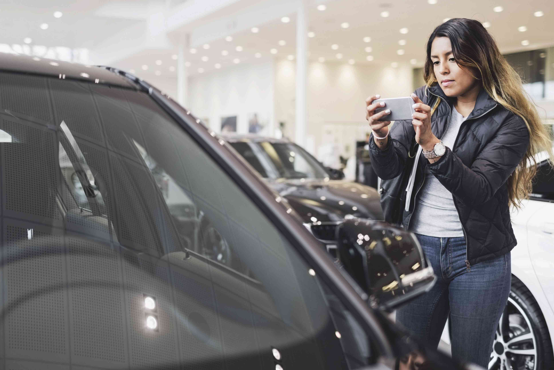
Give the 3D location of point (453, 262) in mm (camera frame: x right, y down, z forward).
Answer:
(570, 252, 2019)

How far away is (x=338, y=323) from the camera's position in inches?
42.8

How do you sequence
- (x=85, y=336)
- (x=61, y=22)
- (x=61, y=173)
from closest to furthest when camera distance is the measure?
1. (x=85, y=336)
2. (x=61, y=173)
3. (x=61, y=22)

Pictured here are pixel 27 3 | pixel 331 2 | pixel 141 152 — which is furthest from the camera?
pixel 27 3

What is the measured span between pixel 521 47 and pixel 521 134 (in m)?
18.8

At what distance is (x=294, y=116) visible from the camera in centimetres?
2333

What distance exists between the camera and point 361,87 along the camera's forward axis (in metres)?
23.1

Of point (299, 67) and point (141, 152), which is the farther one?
point (299, 67)

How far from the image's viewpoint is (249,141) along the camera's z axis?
6.62m

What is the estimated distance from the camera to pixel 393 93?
916 inches

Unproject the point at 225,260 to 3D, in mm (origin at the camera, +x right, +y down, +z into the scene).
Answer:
(-109, 159, 1291)

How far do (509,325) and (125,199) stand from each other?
2186 mm

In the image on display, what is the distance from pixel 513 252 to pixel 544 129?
102cm

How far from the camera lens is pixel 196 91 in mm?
28267

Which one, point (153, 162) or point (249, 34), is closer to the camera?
point (153, 162)

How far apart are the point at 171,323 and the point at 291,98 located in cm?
2205

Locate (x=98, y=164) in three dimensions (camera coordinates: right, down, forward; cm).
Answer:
(-40, -5, 136)

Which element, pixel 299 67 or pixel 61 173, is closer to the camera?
pixel 61 173

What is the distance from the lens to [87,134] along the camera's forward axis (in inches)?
51.4

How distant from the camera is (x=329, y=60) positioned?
22108 mm

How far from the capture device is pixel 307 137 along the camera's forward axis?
1693 centimetres

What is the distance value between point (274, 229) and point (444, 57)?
40.7 inches

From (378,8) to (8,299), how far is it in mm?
13934
